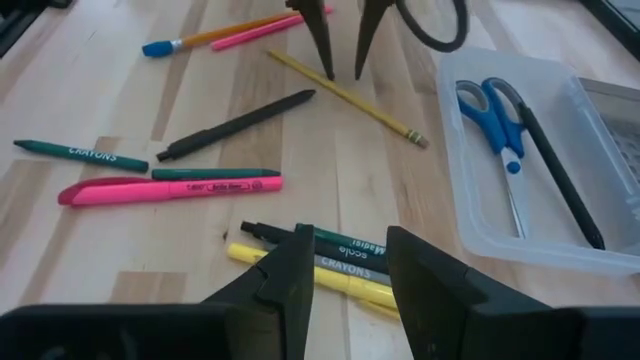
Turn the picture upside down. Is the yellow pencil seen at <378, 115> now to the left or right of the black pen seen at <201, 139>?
left

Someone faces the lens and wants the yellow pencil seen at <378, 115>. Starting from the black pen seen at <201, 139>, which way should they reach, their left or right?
left

